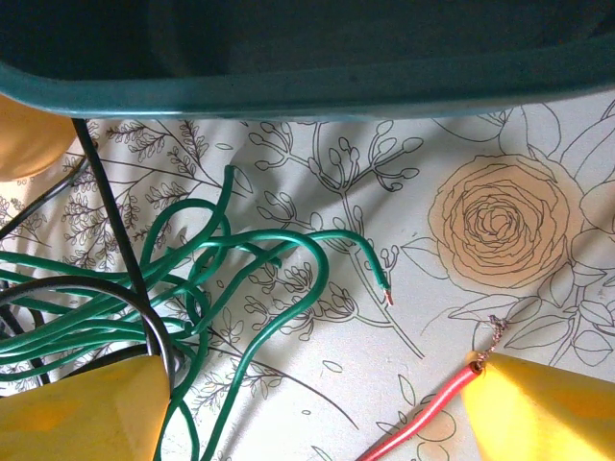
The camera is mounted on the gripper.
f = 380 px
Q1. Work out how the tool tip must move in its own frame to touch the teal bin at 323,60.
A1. Right: 0.1 inches, up: 2.8 inches, forward: 2.2 inches.

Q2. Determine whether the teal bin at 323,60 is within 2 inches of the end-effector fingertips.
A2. No.

